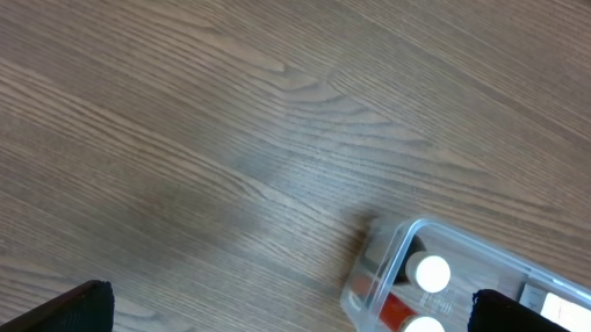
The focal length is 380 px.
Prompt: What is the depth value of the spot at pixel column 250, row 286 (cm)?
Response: Roughly 38.7 centimeters.

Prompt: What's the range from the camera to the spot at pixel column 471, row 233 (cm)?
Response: 43.6 centimeters, roughly.

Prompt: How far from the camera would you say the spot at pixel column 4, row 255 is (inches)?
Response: Around 13.6 inches.

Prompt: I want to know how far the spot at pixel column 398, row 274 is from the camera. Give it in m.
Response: About 0.330 meters from the camera.

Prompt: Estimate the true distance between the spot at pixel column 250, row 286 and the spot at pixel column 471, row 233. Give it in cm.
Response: Just about 26.0 centimeters.

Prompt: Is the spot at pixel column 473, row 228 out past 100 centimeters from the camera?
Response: no

